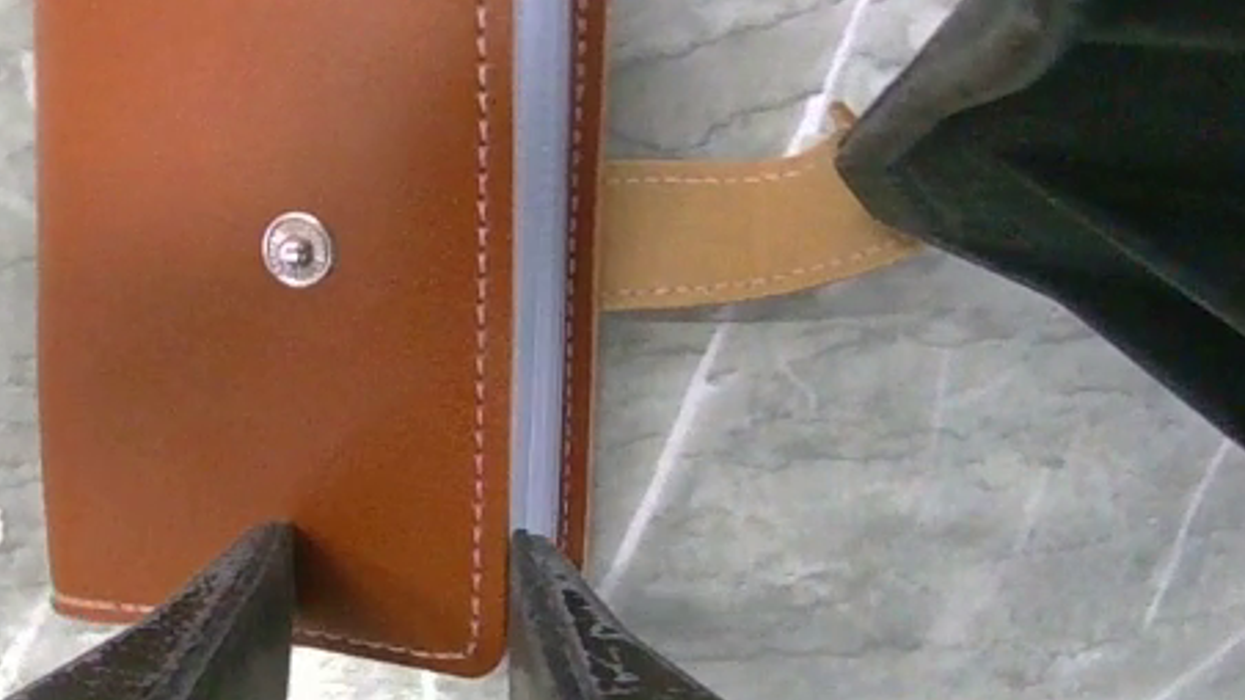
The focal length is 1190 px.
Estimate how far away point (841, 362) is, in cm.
17.5
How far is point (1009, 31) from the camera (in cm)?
7.6
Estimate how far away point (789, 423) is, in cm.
17.7
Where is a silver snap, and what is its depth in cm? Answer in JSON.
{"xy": [301, 254], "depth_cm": 14.5}
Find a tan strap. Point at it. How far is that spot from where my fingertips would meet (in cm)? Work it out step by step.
Where the fingertips would meet: pixel (399, 552), depth ≈ 14.9 cm
Tan strap: pixel (723, 232), depth ≈ 16.9 cm
Forward = object depth - fingertip depth = 16.9 - 14.9 = 2.0 cm
Right of the fingertips ≈ 4.5 cm
Down from the fingertips ≈ -4.3 cm
Straight-line distance = √(forward² + right² + down²) = √(2.0² + 4.5² + (-4.3)²) = 6.5 cm
